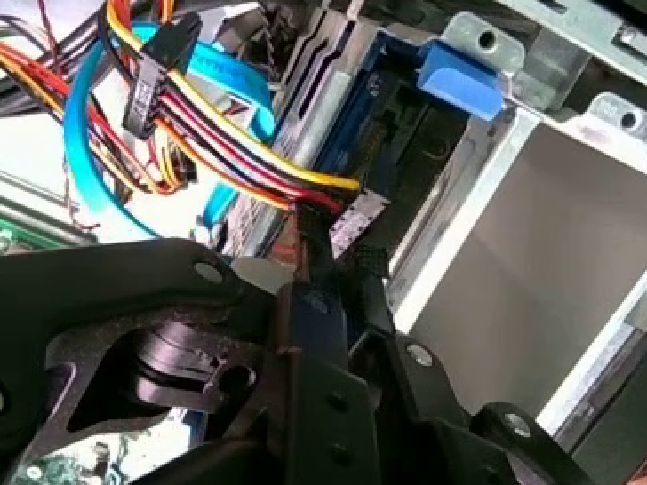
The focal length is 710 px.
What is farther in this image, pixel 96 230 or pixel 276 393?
pixel 96 230

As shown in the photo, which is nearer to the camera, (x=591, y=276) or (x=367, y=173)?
(x=367, y=173)

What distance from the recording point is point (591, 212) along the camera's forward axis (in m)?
0.22

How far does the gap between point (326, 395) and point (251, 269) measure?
0.05m

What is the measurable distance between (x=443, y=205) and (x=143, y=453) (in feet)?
0.75

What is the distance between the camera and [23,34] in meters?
0.26

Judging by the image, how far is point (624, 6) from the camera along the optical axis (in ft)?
0.45

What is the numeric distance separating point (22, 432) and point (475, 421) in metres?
0.08

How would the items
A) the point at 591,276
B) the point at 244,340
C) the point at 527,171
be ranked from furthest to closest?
the point at 527,171 → the point at 591,276 → the point at 244,340

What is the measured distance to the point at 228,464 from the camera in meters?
0.08

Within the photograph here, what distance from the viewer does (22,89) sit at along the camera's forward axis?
23.6 cm

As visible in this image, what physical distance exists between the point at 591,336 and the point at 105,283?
4.61 inches

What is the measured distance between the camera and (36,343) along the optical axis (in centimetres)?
7.8

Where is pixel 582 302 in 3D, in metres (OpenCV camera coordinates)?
(0.074, 0.018, 0.206)

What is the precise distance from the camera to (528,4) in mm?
135

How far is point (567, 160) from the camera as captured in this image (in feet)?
0.82

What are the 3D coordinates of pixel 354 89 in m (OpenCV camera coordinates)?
(0.007, -0.033, 0.159)

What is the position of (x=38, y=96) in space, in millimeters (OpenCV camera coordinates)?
(-88, -45, 216)

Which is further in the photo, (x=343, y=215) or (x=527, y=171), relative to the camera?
(x=527, y=171)

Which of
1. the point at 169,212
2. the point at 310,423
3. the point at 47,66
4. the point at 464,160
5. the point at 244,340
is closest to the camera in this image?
the point at 310,423

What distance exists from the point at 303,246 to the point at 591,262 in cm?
10.7

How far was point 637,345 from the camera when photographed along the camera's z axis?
16.3 centimetres
